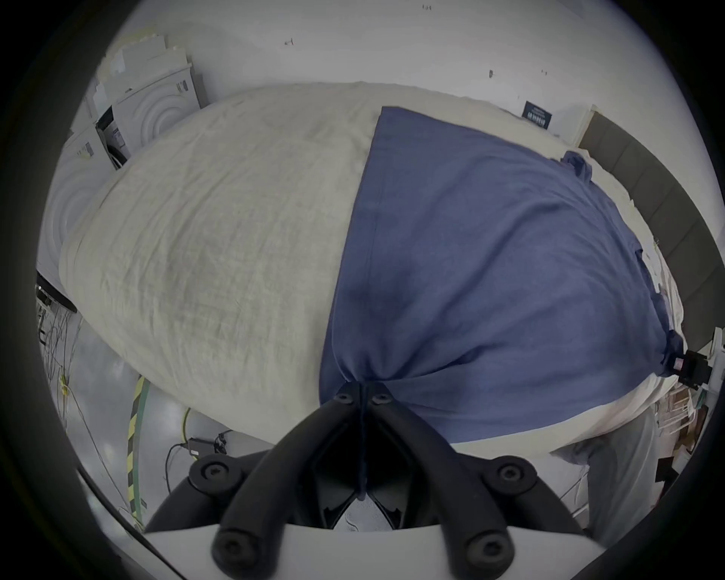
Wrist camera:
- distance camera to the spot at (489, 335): 13.7 centimeters
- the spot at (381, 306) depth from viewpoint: 14.4 centimeters
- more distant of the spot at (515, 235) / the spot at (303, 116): the spot at (303, 116)
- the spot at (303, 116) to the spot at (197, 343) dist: 42.0 centimeters
